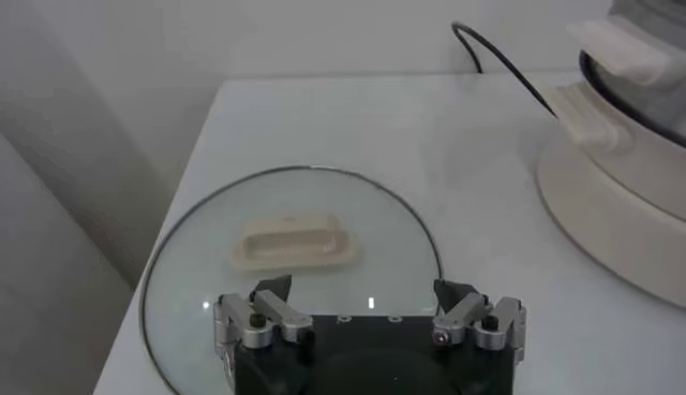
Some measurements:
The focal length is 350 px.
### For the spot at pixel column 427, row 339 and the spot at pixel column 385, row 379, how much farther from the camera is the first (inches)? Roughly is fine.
1

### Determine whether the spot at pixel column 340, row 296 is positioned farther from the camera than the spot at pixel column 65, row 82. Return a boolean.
False

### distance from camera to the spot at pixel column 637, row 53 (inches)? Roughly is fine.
9

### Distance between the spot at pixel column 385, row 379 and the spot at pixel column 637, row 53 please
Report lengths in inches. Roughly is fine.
10

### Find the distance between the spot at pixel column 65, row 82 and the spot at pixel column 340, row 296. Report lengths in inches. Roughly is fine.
23

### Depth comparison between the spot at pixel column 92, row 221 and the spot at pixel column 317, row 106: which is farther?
spot at pixel column 92, row 221

